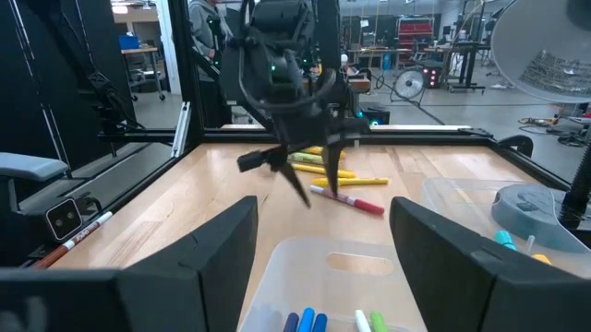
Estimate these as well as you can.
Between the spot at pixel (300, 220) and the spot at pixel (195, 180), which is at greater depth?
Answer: the spot at pixel (195, 180)
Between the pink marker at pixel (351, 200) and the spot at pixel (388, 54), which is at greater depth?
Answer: the spot at pixel (388, 54)
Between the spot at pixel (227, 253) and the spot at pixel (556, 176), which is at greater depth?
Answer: the spot at pixel (556, 176)
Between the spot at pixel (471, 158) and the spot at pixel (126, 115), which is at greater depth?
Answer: the spot at pixel (126, 115)
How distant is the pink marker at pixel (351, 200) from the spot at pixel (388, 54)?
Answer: around 405.0 cm
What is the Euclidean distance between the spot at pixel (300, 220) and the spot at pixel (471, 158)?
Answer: around 43.4 cm
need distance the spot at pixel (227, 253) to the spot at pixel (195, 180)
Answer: around 54.6 cm
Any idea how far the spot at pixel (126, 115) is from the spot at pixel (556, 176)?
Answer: around 101.0 cm
